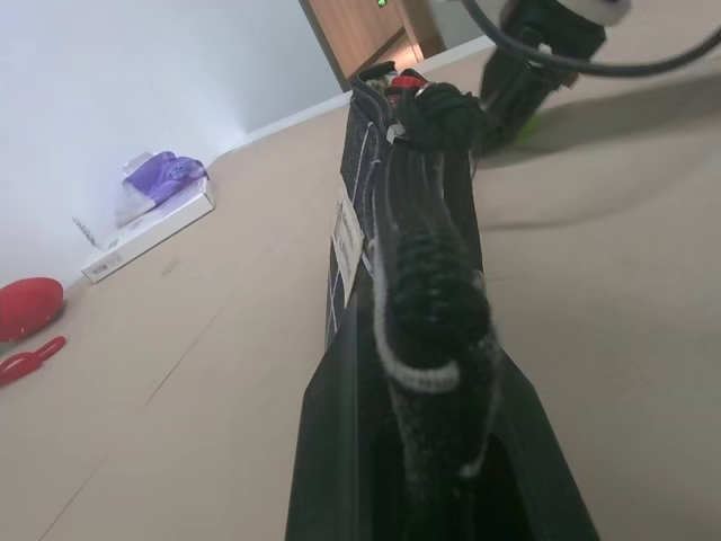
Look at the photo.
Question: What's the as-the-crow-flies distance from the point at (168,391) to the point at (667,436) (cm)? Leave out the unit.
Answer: 25.7

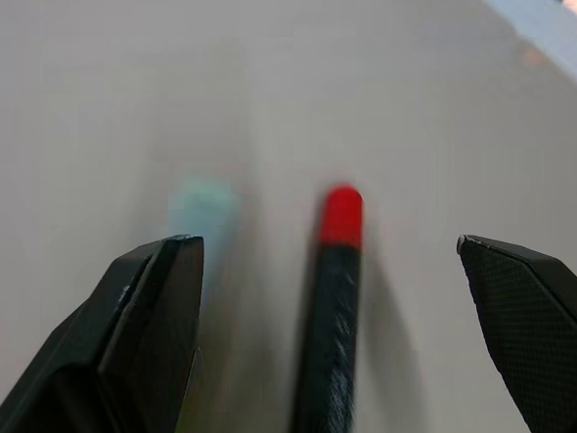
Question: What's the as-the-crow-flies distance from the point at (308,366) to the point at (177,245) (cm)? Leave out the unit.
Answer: 6.6

